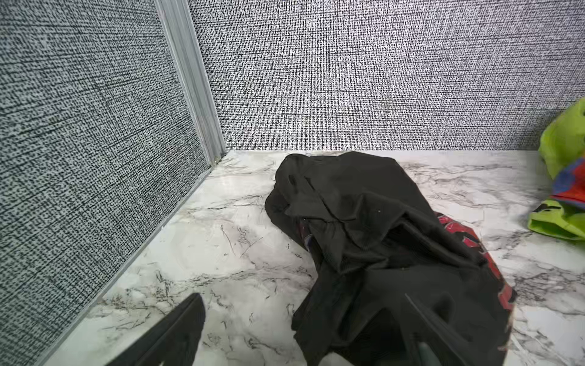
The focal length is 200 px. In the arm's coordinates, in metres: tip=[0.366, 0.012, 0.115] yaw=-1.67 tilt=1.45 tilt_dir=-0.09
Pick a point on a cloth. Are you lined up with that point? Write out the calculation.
Cloth: at (393, 248)
Where the gripper would land if lowered straight down: below the picture
Gap right in the picture ≈ 0.072 m
Gap up in the picture ≈ 0.057 m
Picture right, in the arm's axes = (cos(yaw), sin(yaw)) = (cos(-1.67), sin(-1.67)) = (-0.099, -0.995)
Picture up, in the arm's axes = (-sin(yaw), cos(yaw)) = (0.995, -0.099)
Move = gap right · picture right + gap up · picture up = 0.072 · (-0.099, -0.995) + 0.057 · (0.995, -0.099) = (0.050, -0.077) m
Goal = tip + move = (0.366, 0.012) + (0.050, -0.077) = (0.416, -0.065) m
Length of the move = √(0.050² + (-0.077)²) = 0.092 m
Lined up (within 0.02 m)? 0.092 ≥ 0.02, so no
